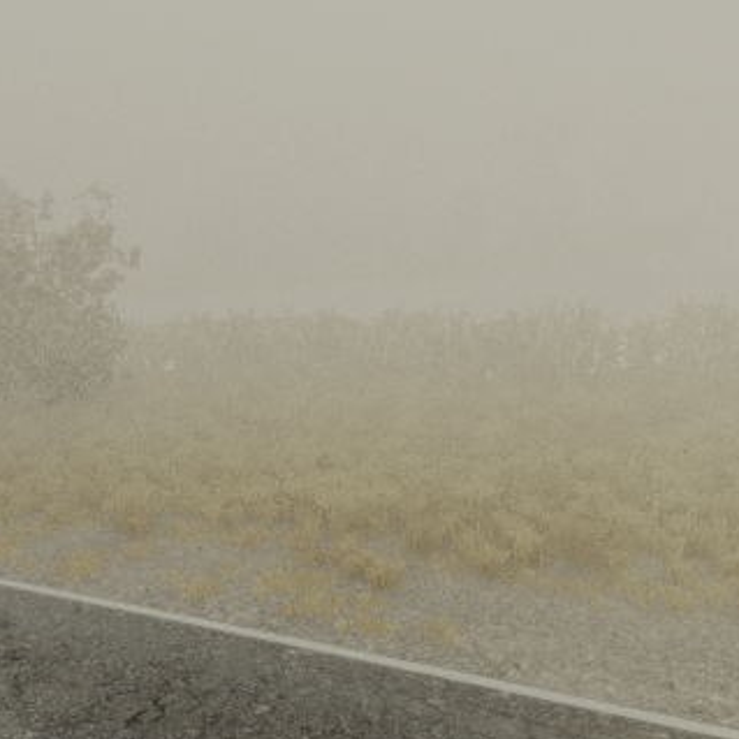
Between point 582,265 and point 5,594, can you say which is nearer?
point 5,594

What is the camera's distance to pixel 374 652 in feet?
24.6

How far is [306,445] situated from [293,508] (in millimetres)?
1867

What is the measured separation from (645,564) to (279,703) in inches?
204

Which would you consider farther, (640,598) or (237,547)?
(237,547)

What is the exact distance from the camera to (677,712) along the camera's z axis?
643 centimetres

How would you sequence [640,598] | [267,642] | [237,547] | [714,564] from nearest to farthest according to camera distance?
[267,642]
[640,598]
[714,564]
[237,547]

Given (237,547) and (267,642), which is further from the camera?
(237,547)

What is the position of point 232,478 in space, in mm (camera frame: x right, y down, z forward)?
(-2466, 1974, 12907)

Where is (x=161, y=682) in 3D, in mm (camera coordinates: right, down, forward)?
(-2063, 3092, 6802)

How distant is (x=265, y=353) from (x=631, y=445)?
43.2ft

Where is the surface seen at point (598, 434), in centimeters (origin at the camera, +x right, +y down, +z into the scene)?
(401, 124, 1363)

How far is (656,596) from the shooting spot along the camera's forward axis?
27.4 ft

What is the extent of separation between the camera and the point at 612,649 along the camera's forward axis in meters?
7.49

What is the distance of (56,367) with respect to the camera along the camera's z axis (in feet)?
64.4

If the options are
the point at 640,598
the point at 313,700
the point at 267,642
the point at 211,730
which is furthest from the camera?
the point at 640,598

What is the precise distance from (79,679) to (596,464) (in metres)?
8.65

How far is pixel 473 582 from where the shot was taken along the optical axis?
9.03 m

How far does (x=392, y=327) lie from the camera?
2359 centimetres

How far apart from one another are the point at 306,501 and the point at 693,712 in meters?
6.64

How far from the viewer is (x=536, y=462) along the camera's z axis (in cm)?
1276
